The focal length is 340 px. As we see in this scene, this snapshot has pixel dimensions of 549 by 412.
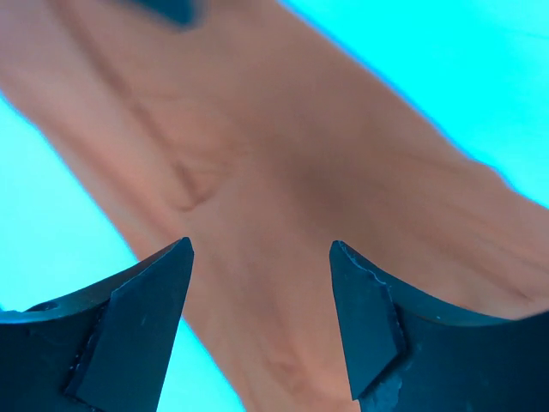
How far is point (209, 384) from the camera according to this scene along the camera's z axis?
0.298 metres

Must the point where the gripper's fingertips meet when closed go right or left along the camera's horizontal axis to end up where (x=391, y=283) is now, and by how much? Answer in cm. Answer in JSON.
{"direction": "right", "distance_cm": 4.0}

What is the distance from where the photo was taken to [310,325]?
0.258 meters

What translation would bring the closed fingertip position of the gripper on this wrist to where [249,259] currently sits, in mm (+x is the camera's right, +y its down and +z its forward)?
(-14, 22, 117)

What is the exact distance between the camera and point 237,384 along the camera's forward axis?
285 millimetres

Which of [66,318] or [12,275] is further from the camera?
[12,275]

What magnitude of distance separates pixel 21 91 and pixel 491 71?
388 millimetres

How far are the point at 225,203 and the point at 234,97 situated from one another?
0.081m

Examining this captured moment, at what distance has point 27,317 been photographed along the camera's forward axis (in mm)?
63

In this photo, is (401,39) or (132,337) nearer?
(132,337)

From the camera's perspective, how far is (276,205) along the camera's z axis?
254 millimetres

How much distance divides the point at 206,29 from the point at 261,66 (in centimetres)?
5.3

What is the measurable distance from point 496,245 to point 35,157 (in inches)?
15.43

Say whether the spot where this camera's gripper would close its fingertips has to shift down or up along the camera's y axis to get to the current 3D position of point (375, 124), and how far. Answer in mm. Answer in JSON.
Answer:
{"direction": "up", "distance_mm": 75}

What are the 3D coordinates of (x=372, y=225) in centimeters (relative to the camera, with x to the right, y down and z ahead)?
(6.8, 1.0, 23.4)

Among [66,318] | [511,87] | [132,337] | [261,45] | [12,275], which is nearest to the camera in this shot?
[66,318]

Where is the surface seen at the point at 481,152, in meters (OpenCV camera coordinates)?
(0.135, -0.038, 0.217)

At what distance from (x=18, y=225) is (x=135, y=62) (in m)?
0.208

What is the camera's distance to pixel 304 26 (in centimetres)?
23.5

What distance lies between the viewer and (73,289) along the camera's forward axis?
0.326m

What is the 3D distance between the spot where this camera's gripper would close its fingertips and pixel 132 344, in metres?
0.071

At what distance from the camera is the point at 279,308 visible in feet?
0.870

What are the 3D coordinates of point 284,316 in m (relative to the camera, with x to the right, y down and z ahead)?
(0.008, 0.083, 0.266)

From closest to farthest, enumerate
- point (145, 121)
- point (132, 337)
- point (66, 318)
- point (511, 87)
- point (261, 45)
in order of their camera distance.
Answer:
1. point (66, 318)
2. point (132, 337)
3. point (511, 87)
4. point (261, 45)
5. point (145, 121)

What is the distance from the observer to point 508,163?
213 mm

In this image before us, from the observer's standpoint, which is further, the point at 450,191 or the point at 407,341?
the point at 450,191

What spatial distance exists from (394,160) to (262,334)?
16.6 centimetres
